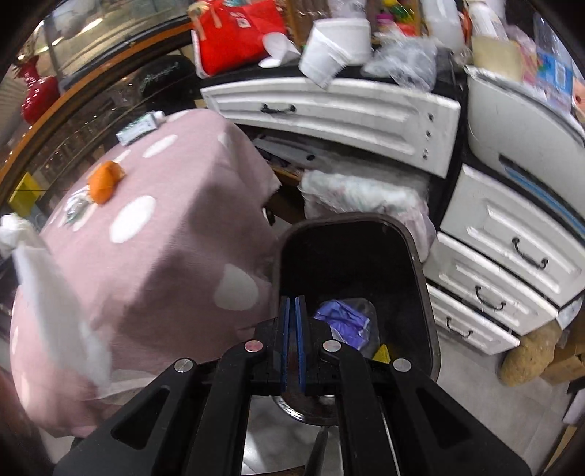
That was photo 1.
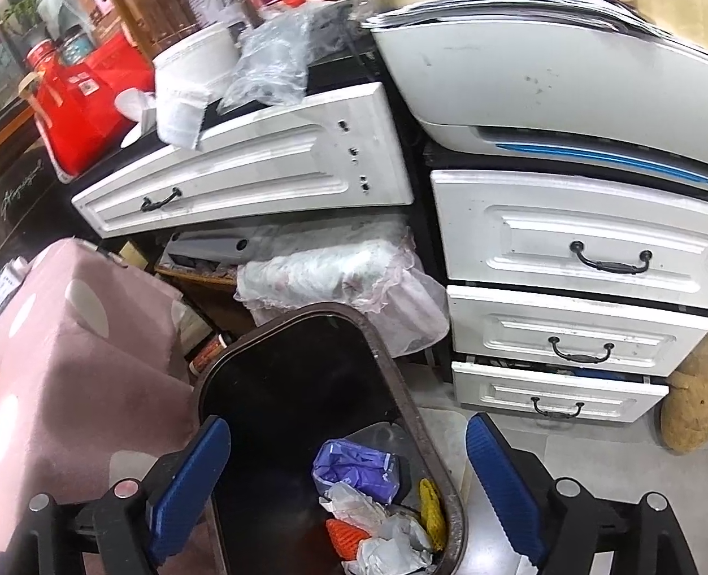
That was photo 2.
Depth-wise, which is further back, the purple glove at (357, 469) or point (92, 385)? the purple glove at (357, 469)
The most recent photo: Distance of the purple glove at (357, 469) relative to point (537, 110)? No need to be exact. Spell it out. forty-eight centimetres
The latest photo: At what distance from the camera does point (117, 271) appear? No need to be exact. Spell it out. thirty-five centimetres
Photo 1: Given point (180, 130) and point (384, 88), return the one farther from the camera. point (180, 130)
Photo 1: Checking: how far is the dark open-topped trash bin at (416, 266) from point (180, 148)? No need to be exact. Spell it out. thirty-seven centimetres
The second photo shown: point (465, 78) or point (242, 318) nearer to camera point (465, 78)
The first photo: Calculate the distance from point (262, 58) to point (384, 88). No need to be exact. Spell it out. forty centimetres
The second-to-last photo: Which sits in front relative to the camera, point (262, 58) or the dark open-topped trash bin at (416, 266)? the dark open-topped trash bin at (416, 266)
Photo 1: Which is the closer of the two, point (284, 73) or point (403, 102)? point (403, 102)
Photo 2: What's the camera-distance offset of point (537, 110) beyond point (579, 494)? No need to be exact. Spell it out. sixteen centimetres
